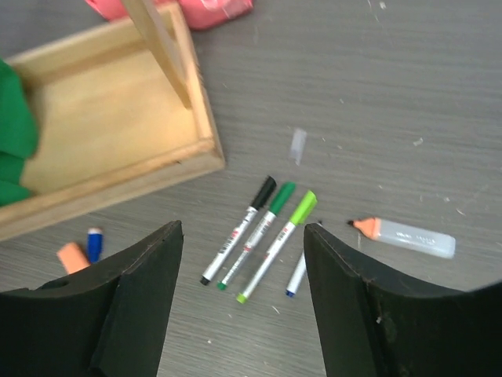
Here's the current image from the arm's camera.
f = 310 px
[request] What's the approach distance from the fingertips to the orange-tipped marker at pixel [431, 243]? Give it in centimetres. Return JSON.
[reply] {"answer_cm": 7.4}
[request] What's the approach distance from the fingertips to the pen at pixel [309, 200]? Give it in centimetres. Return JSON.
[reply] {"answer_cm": 12.8}
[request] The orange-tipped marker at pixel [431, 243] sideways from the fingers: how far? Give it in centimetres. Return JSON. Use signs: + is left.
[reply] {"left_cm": -18.7}
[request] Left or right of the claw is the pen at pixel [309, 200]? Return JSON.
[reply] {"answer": "right"}
